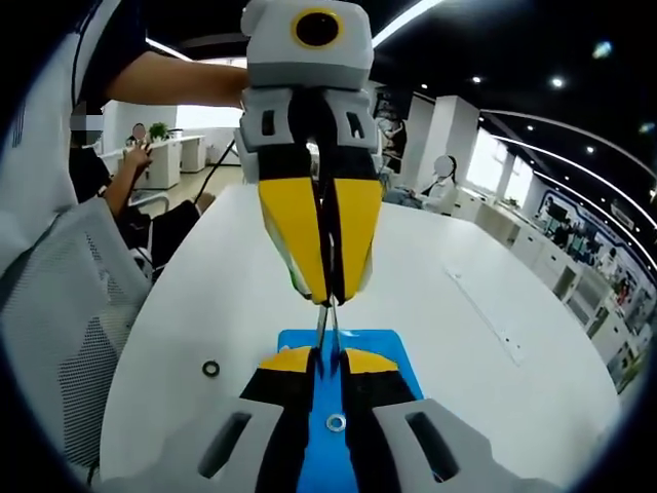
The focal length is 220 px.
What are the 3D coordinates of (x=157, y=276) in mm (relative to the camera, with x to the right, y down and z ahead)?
(-597, 87, 572)

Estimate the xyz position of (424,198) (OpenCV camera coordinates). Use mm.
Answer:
(962, -540, 2029)

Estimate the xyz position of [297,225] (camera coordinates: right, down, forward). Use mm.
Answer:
(-12, -9, 76)

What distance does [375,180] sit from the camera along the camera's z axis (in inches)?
3.52

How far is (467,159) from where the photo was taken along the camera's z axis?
11.506 ft

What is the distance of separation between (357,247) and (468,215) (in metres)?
3.411

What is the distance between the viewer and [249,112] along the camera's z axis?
0.095m

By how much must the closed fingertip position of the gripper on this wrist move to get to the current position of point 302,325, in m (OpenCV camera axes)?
(-0.040, 0.031, 0.137)

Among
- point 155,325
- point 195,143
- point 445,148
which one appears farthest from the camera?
point 445,148

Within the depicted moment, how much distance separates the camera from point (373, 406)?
6.0 cm

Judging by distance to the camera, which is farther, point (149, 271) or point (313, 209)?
point (149, 271)

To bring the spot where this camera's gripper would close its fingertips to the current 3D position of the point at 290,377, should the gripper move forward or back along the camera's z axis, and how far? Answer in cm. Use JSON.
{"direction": "back", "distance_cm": 4.9}

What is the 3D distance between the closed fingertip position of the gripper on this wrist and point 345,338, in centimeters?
8.3

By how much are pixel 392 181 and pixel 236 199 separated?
93.03 inches

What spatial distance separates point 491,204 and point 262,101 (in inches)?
128.95

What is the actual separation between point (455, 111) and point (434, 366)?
444.2cm

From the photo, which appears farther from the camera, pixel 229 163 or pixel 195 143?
pixel 229 163

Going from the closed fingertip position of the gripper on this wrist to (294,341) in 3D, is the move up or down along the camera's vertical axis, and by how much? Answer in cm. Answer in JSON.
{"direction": "down", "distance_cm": 2.1}

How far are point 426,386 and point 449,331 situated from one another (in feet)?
0.394

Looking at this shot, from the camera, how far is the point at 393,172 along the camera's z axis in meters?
2.481

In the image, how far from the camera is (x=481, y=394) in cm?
19.0

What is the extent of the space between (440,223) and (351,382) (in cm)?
87.2

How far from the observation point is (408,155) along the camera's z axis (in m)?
4.060

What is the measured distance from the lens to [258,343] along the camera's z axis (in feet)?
0.734

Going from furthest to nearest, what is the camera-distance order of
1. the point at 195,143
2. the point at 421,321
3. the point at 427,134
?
the point at 427,134, the point at 195,143, the point at 421,321

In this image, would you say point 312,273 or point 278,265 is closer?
point 312,273

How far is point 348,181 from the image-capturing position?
87mm
